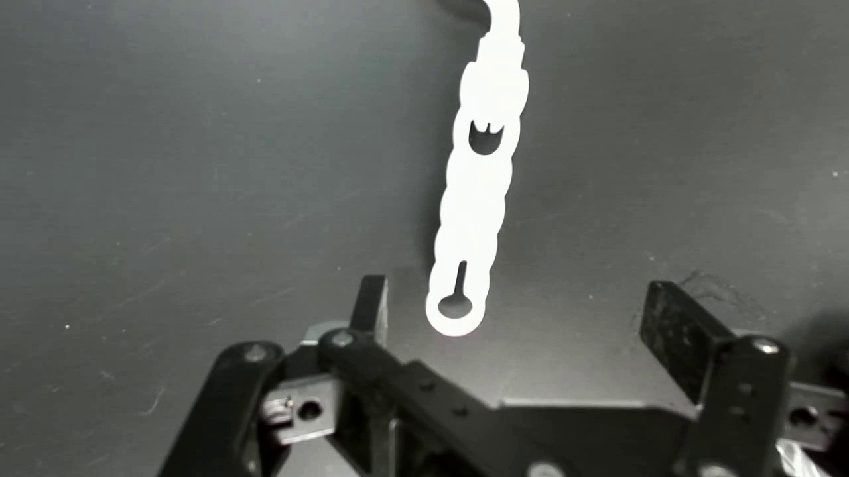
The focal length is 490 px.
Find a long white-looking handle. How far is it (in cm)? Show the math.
Position in the image: (493, 83)
Opposite edges: (447, 162), (512, 172)
Apparent size = √((512 - 447)² + (172 - 162)²) = 66 px
Physical size ≈ 2.3 cm
Depth = focal length · physical size / apparent size = 490 · 2.3 / 66 = 17.1 cm
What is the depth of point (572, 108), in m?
0.171
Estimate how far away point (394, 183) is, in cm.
17.9
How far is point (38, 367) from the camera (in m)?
0.199
